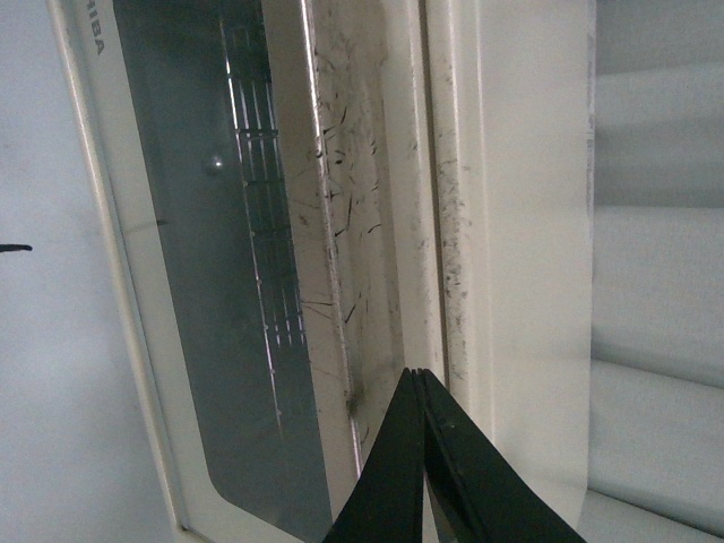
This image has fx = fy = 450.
What's the depth to the spot at pixel 598,317 (cm)? Just the number.
=> 28.1
How much more distant from the viewpoint is the spot at pixel 660,368 than the spot at pixel 439,472 (cm)? Just the number.
=> 19.6
Judge whether the spot at pixel 401,201 lies more than 20 centimeters away from the camera. (Y/N)
=> N.
which is deeper the spot at pixel 629,451 or the spot at pixel 683,24
=> spot at pixel 629,451
